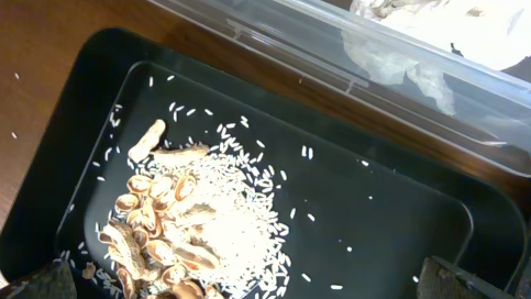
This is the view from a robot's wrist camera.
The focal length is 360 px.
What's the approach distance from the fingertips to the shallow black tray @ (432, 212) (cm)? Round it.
approximately 9 cm
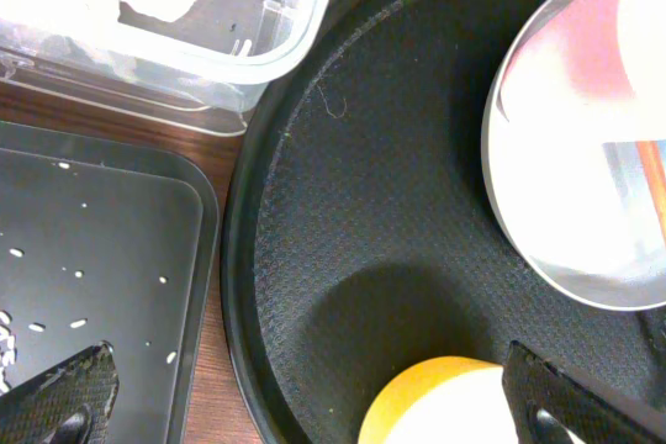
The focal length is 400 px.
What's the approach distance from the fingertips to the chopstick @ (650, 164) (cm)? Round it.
approximately 13 cm
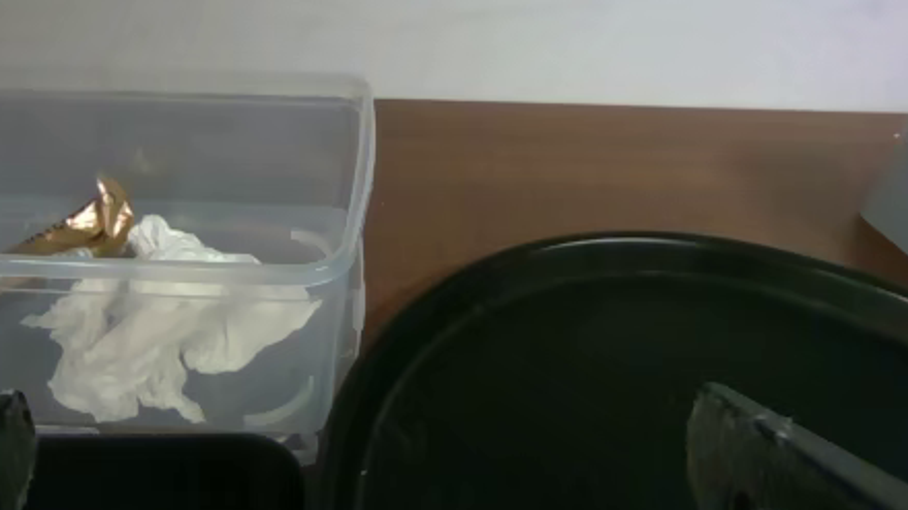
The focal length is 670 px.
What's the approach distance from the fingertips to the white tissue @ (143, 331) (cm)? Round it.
approximately 17 cm
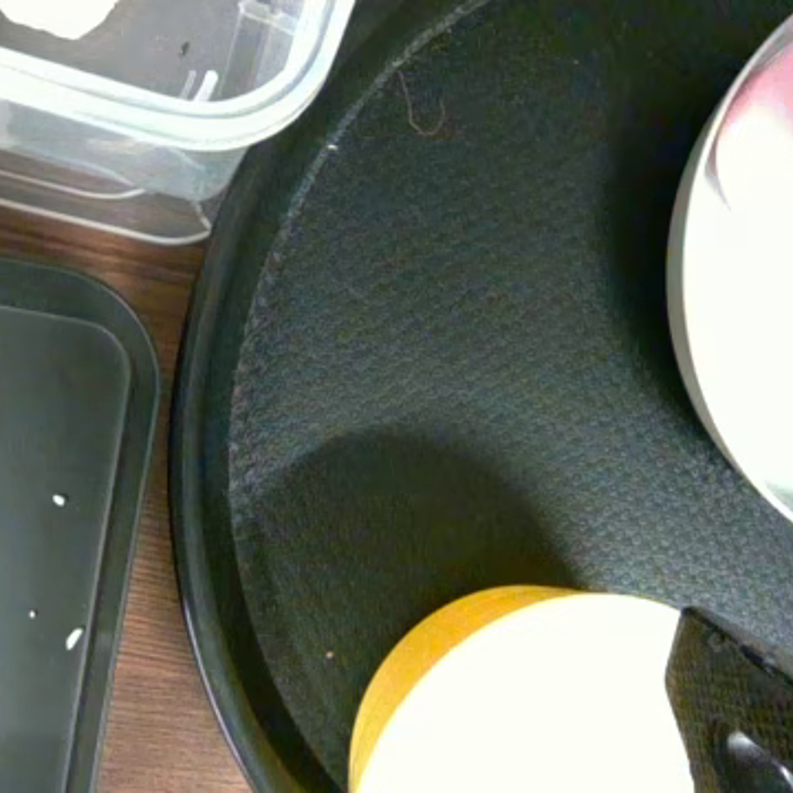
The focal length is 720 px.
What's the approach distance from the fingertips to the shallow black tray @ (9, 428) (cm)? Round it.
approximately 10 cm
